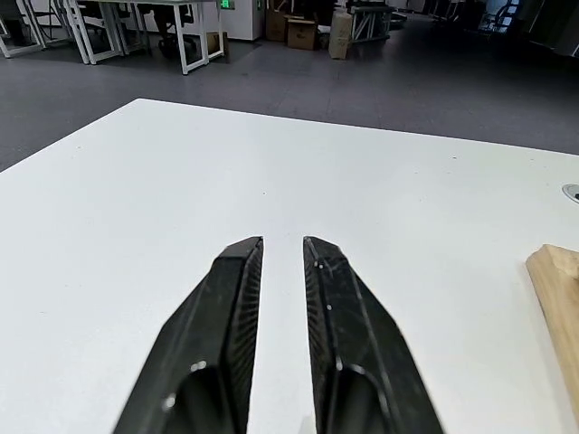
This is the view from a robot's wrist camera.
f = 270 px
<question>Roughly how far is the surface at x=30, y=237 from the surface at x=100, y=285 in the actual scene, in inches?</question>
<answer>3.7 inches</answer>
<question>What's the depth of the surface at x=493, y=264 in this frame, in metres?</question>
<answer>0.245 metres</answer>
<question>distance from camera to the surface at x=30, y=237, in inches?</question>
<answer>9.2 inches</answer>
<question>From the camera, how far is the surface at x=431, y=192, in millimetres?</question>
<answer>324 millimetres</answer>
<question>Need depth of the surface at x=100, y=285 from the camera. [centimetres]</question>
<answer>20.5 centimetres</answer>
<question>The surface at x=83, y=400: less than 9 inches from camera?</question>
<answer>Yes</answer>
